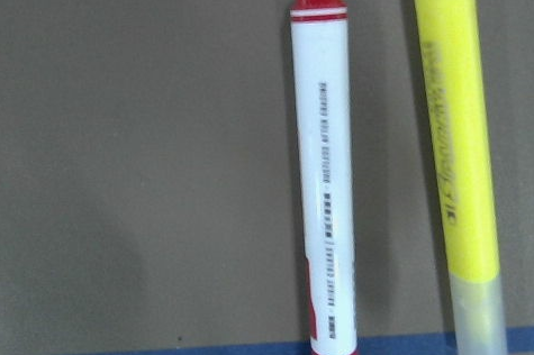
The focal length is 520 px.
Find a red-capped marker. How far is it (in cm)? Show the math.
Position in the image: (318, 12)
Edges: (303, 196), (351, 194)
Size in pixels = sqrt((351 - 303)^2 + (196 - 194)^2) = 48 px
Physical size: about 1.4 cm
Depth = focal length * physical size / size in pixels = 520 * 1.4 / 48 = 15.2 cm
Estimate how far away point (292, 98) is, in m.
0.160
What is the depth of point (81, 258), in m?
0.178
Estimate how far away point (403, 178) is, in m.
0.165
